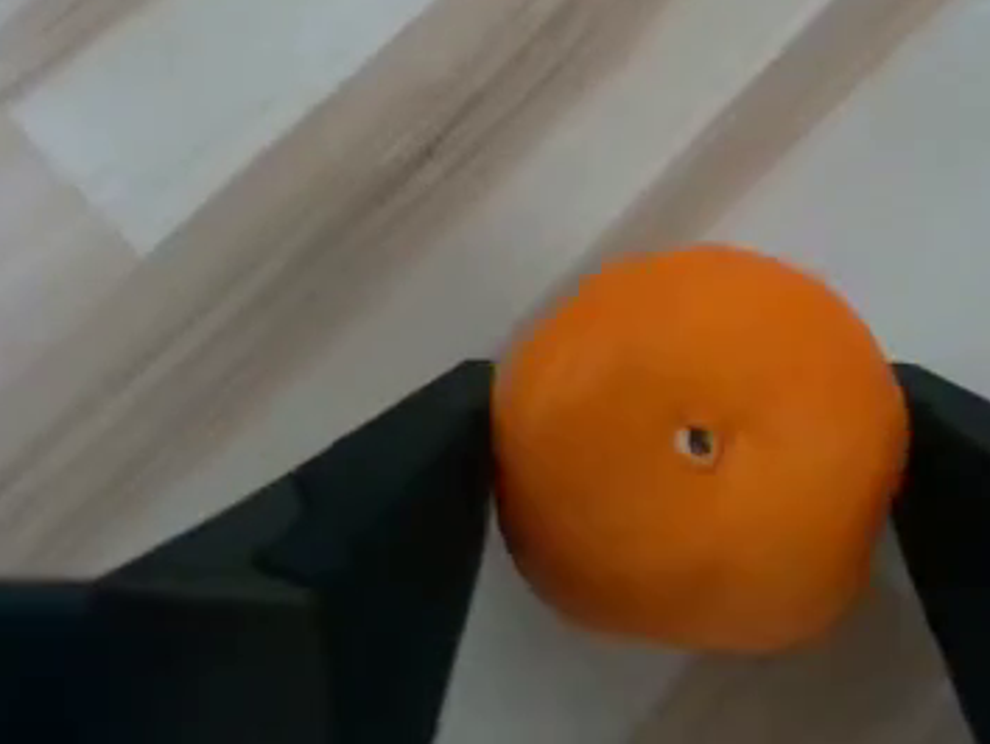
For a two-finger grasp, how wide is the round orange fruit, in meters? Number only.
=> 0.038
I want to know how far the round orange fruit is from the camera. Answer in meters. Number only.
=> 0.080
